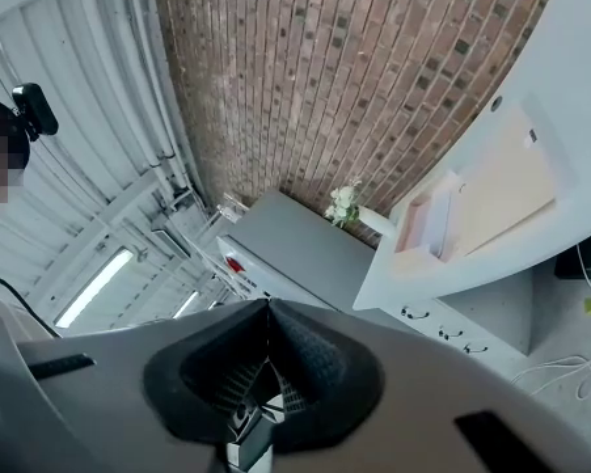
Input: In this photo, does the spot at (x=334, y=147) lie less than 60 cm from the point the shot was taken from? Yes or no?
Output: No
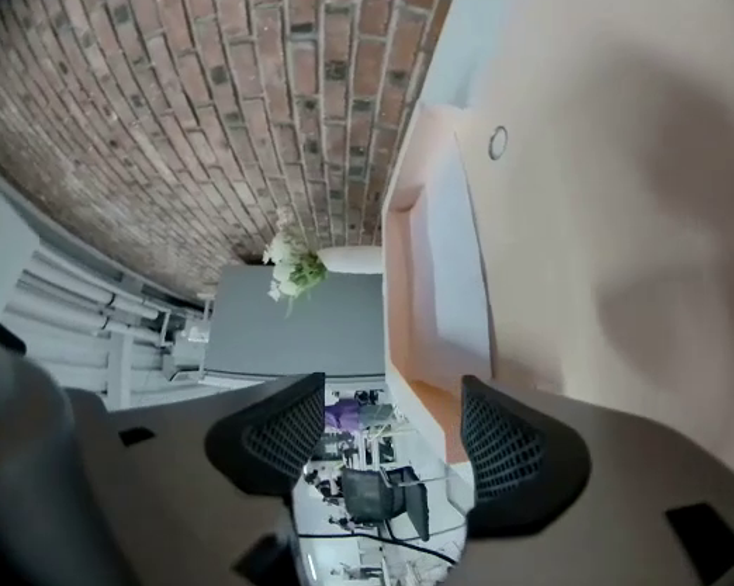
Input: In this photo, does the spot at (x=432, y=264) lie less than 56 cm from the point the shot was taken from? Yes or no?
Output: Yes
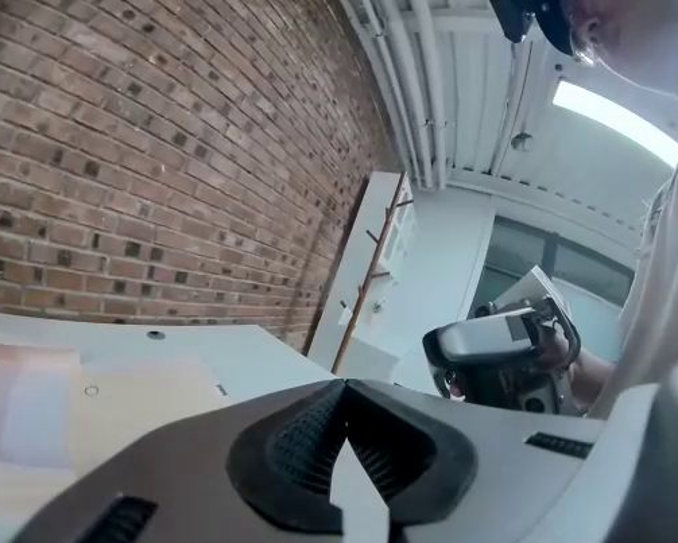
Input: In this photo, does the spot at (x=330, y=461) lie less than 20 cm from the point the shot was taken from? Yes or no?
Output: Yes
